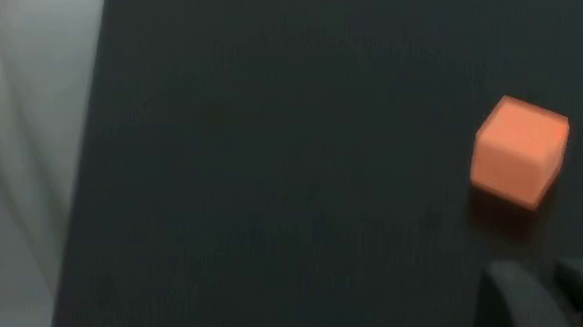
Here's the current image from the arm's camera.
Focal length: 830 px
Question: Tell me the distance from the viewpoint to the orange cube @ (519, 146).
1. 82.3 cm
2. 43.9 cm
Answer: 2

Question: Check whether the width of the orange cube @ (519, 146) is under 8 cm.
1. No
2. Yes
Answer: 2

